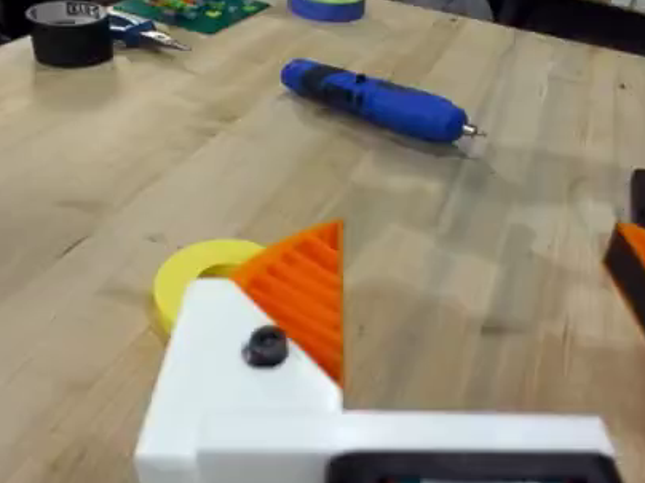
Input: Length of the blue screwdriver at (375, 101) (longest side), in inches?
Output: 9
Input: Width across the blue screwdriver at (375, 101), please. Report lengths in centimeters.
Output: 5
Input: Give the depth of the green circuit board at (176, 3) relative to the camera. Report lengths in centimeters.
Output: 83
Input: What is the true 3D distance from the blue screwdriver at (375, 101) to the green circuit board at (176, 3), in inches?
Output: 16
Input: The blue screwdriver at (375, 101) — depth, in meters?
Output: 0.58
